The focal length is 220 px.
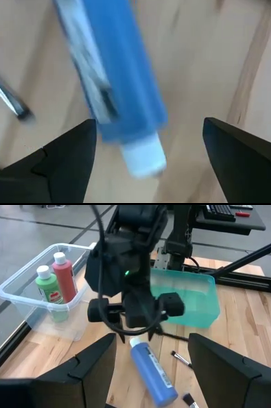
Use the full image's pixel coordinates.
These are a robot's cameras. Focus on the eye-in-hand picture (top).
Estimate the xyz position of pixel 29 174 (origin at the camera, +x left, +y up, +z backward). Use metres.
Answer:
(0.028, -0.019, -0.058)

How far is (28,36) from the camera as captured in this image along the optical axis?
0.573 feet

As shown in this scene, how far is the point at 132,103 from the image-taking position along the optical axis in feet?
0.436

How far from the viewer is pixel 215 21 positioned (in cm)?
17.6

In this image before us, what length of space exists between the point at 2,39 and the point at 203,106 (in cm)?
16.9

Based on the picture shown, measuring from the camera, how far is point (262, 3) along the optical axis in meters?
0.175

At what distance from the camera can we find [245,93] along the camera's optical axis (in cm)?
17.9

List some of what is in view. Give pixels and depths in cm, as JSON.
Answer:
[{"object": "white cap", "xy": [142, 159], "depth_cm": 14.3}]

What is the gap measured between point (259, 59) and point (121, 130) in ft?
0.414

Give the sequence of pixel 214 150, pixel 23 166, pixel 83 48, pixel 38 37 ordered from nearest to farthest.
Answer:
1. pixel 23 166
2. pixel 214 150
3. pixel 83 48
4. pixel 38 37

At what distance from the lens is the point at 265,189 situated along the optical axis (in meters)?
0.070

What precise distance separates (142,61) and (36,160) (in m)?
0.090

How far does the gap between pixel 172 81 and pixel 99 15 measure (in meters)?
0.080

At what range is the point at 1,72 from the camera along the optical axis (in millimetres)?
176

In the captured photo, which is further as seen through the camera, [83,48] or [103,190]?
[103,190]

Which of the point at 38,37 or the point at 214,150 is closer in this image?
the point at 214,150

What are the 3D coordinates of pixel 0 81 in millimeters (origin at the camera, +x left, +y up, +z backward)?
(108, 16, -176)

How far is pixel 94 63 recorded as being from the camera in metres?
0.130
